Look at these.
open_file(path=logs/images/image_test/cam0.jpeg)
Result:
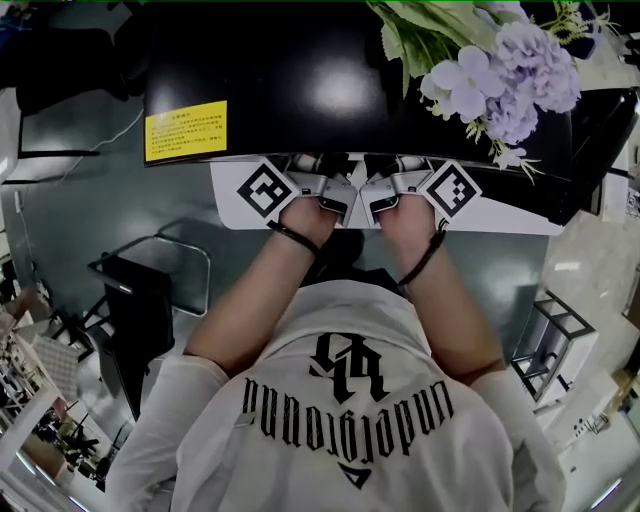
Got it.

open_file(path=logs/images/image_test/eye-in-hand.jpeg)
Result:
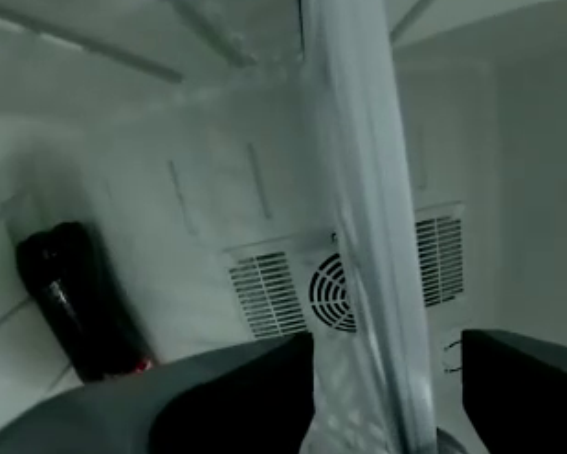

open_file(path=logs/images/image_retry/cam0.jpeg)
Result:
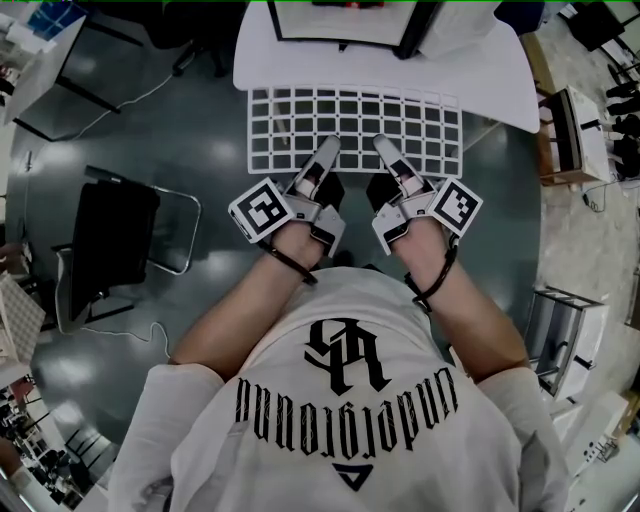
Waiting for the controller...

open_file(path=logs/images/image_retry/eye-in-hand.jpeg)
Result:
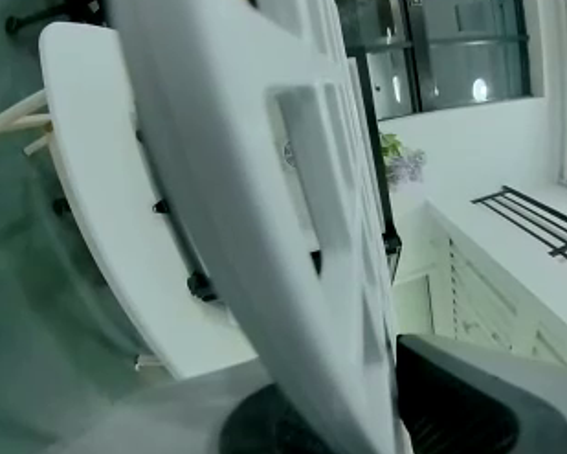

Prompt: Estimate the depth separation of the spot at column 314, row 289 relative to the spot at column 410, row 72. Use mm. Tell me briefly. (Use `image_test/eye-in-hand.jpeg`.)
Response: It's 53 millimetres farther away.

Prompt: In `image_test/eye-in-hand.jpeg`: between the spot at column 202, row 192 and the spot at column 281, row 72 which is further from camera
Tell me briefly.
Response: The spot at column 202, row 192.

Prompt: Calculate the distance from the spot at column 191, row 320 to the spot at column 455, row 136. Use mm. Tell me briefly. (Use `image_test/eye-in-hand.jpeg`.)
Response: My estimate is 243 millimetres.

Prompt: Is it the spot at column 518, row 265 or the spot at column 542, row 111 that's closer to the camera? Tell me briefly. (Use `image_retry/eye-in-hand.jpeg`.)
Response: The closer one is the spot at column 518, row 265.

